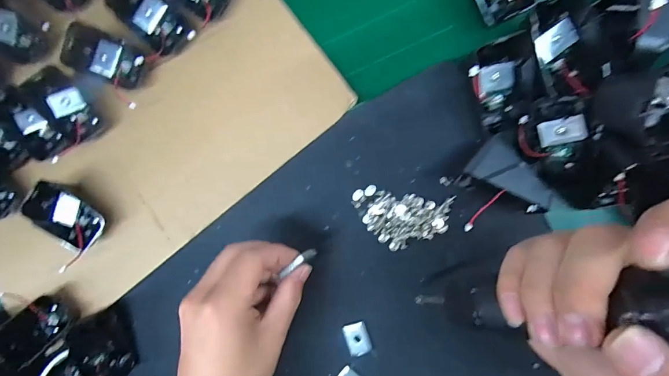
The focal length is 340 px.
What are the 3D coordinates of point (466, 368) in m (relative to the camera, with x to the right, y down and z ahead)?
(0.112, 0.154, 0.289)

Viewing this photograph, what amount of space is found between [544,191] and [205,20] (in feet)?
1.03

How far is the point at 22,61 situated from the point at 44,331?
0.28 m

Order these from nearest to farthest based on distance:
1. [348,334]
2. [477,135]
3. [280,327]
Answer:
[280,327]
[477,135]
[348,334]

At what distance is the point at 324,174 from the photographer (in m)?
0.30

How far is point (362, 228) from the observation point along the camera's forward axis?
300 millimetres

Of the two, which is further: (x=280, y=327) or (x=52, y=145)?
(x=52, y=145)

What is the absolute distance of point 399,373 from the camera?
30.1 centimetres

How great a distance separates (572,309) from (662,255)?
0.128ft

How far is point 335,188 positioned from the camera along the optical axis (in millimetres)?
302

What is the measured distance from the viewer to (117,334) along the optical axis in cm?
33.8

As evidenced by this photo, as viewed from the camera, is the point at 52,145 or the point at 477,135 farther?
the point at 52,145

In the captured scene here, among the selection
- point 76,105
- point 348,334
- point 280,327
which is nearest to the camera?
point 280,327

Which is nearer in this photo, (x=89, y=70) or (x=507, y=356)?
(x=507, y=356)

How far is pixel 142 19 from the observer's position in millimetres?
311

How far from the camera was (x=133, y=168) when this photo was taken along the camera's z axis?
0.34 m

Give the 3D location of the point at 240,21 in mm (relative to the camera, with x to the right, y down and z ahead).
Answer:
(-90, -159, 323)

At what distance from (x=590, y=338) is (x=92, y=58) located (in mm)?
421

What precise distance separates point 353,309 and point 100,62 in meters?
0.33

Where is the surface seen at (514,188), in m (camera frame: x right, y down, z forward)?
(0.130, 0.000, 0.244)

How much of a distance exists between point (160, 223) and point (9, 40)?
245 mm

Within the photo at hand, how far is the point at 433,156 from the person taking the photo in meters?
0.28

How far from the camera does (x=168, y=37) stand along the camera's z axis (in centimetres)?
31.8
